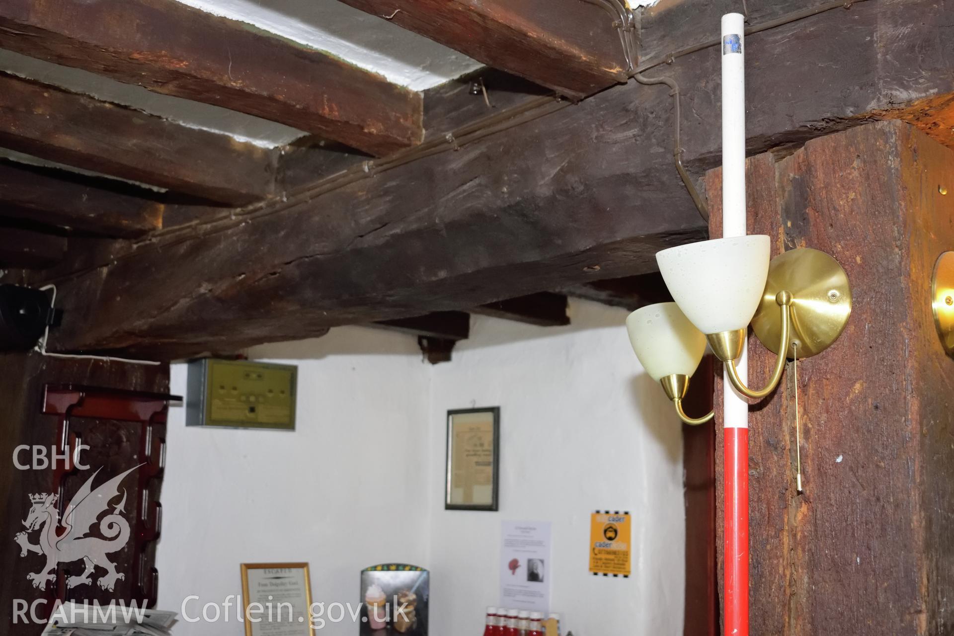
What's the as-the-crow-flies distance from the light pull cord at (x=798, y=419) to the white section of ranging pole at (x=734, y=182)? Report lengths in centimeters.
A straight line from the light pull cord at (x=798, y=419) to the white section of ranging pole at (x=734, y=182) would be 31.3 centimeters long.
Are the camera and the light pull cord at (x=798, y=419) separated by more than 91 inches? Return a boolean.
False
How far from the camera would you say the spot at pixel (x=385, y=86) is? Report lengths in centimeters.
The camera sees the spot at pixel (x=385, y=86) at a depth of 220.9 centimeters.
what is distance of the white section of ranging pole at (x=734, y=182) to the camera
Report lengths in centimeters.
The white section of ranging pole at (x=734, y=182) sits 178.0 centimeters from the camera.
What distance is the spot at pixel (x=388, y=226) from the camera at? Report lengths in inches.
The spot at pixel (x=388, y=226) lies at roughly 88.1 inches from the camera.
